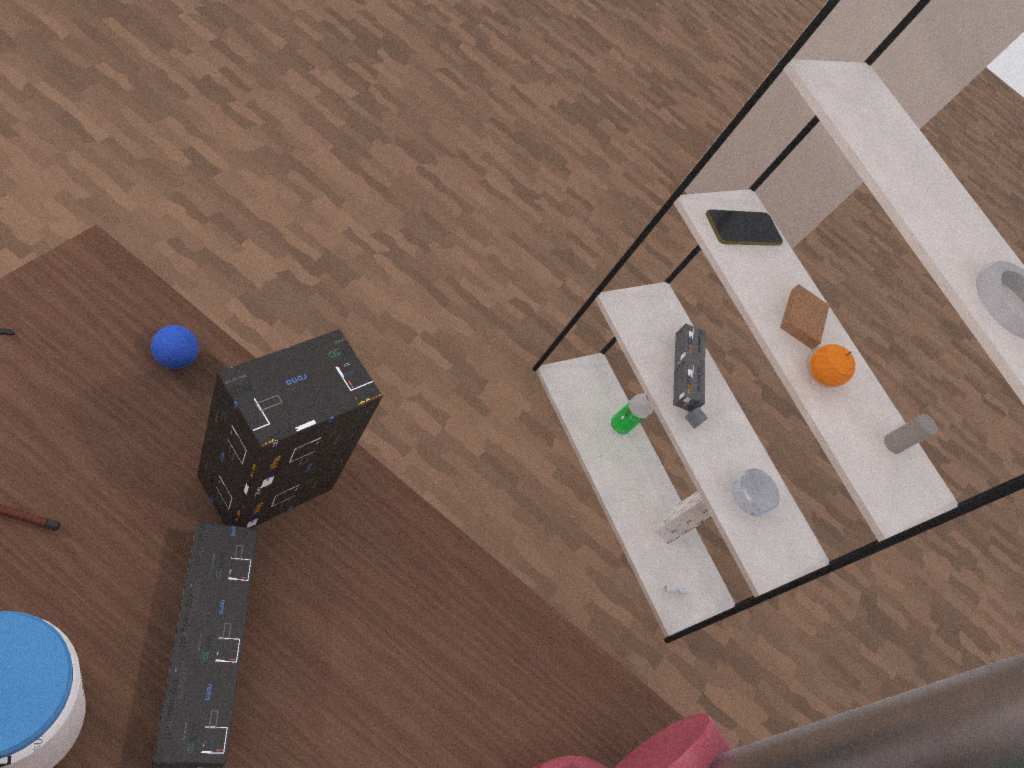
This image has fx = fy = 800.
Q1. Looking at this photo, is the box at pixel <284, 428> farther from the camera than the ball at pixel <174, 347>?
A1. no

Q2. Identify whichever of the surface at <376, 412> and the surface at <103, 12> lies farther from the camera.
A2. surface at <103, 12>

Q3. Could you estimate how far the surface at <693, 591> is from the camera, in metres? A rough figure will do. Leave out the unit.
A3. 1.7

Q4. What's the 3D distance the box at pixel <284, 428> to the ball at pixel <174, 347>, in metres? A rough figure will do. Leave out the unit.
A4. 0.2

Q5. the depth at the surface at <277, 647>, in metres? A rough figure will do. Leave out the unit.
A5. 0.7

Q6. At what distance from the camera does the surface at <509, 431> appear, in metres? A rough figure will do. Leave out the unit.
A6. 1.7

Q7. how far away is the surface at <914, 385> from the camera in this shot
In metres, please. A rough figure will do. Leave out the unit.
A7. 2.4

